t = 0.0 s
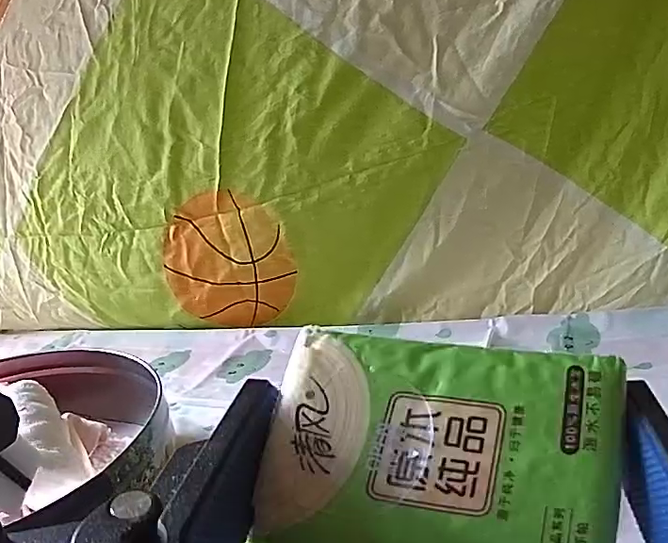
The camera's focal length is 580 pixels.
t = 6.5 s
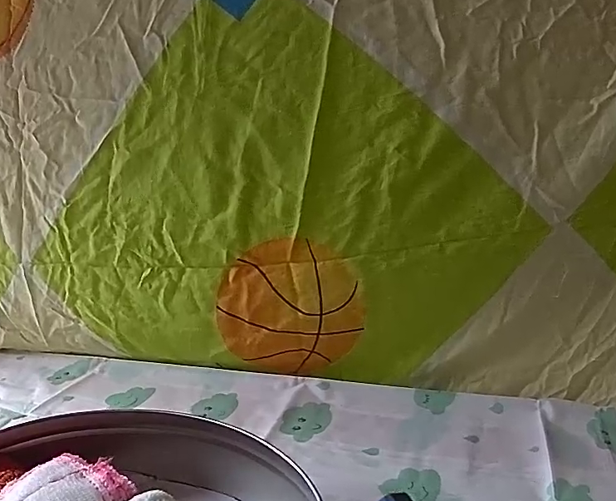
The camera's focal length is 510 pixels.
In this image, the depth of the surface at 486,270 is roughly 429 mm.
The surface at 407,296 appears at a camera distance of 450 mm.
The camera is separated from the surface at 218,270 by 478 mm.
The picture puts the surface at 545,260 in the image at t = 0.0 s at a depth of 480 mm.
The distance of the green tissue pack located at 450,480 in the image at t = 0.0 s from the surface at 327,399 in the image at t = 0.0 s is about 28 mm.
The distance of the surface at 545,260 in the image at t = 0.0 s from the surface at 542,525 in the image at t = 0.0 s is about 427 mm.
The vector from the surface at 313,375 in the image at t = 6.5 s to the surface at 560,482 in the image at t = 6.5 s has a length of 266 mm.
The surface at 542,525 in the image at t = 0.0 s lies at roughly 84 mm from the camera.
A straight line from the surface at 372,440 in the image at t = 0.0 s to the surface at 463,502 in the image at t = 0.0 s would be 20 mm long.
